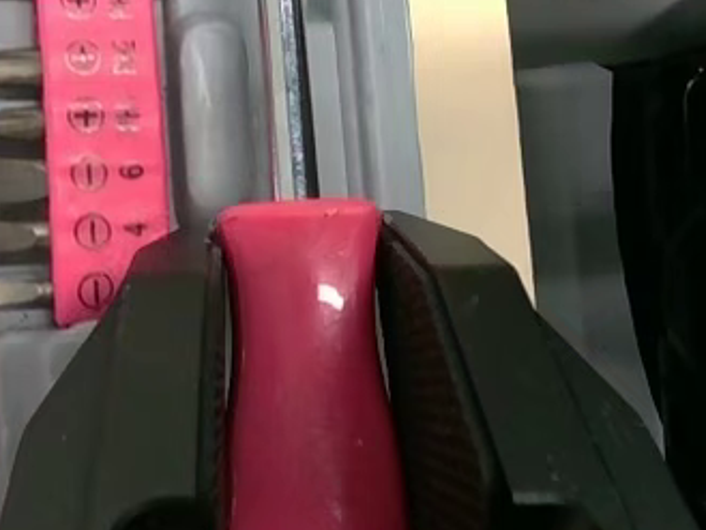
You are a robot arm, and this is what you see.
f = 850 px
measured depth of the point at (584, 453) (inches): 2.6
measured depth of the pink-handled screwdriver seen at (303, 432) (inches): 3.3
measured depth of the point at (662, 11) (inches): 9.9
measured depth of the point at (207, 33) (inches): 4.6
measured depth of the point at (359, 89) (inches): 4.8
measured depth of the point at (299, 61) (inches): 4.4
